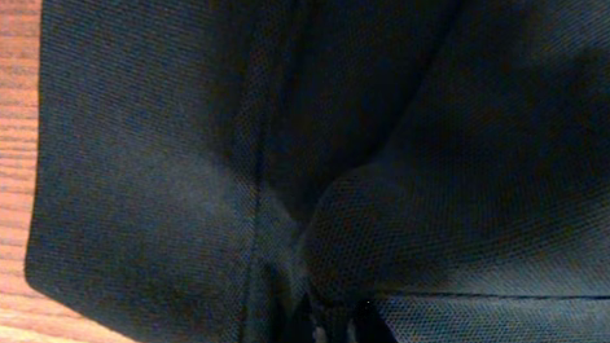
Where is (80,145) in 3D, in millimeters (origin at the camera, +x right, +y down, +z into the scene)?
(-62, -7, 121)

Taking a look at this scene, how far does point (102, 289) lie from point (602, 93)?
0.469 ft

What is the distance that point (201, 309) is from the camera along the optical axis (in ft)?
0.414

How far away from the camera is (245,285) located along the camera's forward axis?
123mm

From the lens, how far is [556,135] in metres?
0.099

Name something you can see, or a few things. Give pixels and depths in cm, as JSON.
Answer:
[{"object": "black fabric", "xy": [463, 122], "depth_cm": 10.3}]

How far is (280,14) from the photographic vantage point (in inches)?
4.00

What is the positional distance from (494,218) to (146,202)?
9.4cm

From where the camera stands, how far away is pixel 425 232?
101 mm

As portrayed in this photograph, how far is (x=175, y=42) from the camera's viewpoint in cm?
10.7

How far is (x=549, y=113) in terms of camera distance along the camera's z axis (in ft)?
0.324

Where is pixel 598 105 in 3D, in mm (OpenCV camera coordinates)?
(70, -16, 95)

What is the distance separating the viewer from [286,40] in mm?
103

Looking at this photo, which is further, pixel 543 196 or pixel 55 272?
pixel 55 272

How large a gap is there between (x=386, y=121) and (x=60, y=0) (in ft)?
0.286

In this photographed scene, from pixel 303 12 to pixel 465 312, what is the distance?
0.284 feet

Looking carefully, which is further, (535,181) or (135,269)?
(135,269)
